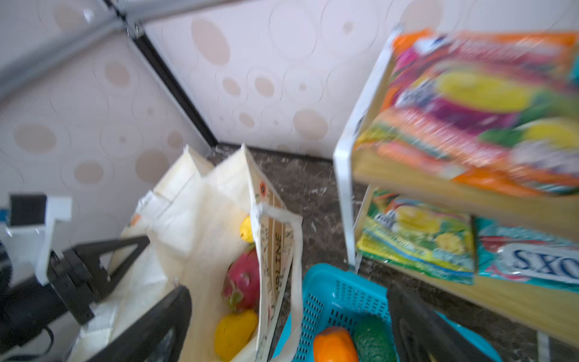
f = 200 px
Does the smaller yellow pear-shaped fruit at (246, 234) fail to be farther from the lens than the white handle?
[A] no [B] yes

[A]

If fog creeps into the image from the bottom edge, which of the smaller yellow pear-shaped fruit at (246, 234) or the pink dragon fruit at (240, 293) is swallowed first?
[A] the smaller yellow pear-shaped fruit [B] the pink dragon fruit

[B]

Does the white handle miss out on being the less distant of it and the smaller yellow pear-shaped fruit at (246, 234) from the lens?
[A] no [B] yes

[A]

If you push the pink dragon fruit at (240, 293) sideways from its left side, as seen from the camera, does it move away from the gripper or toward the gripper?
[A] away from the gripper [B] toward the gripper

[B]

